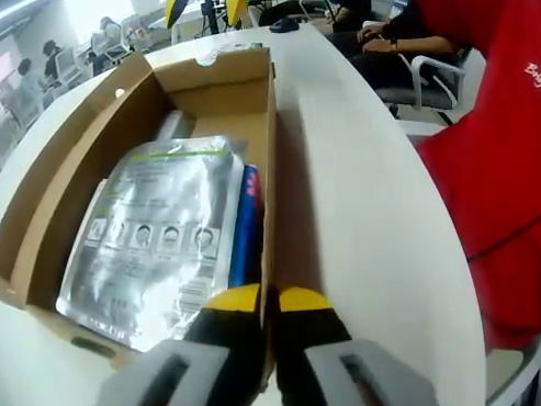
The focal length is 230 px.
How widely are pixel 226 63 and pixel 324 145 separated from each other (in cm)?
15.0

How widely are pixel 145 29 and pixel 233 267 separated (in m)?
4.665

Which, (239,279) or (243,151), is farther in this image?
(243,151)

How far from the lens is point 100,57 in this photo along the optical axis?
2.332 metres

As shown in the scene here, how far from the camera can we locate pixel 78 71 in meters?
2.214

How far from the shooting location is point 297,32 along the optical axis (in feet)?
1.763

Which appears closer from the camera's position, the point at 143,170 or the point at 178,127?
the point at 143,170

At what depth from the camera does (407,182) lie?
21.3 cm

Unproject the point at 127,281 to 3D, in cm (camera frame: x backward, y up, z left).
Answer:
(-11.4, -4.8, 8.4)

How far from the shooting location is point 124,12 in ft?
8.120

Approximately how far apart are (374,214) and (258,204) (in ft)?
0.367

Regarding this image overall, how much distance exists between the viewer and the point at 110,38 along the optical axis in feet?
7.591

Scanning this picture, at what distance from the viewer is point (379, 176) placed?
0.730 feet

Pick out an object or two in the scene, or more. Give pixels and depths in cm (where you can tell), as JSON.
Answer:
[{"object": "silver foil pack", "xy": [153, 237], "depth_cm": 13.0}, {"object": "brown shoe box", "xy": [224, 100], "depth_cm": 27.3}, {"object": "red shirt", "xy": [515, 127]}]

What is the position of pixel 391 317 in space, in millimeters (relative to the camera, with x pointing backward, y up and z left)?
(-147, -90, -94)

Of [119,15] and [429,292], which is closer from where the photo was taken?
[429,292]

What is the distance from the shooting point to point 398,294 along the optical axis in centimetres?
15.5
